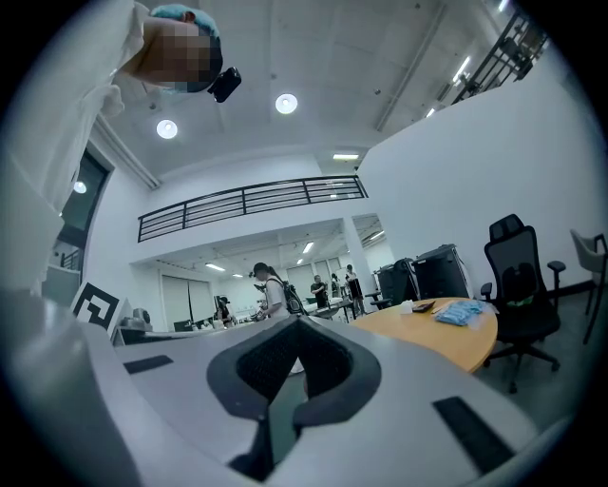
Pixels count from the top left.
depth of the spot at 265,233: 2.838 m.
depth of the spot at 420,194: 2.027 m.
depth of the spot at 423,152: 1.733 m.
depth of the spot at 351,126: 4.553 m.
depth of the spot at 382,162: 2.652 m.
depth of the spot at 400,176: 2.333 m.
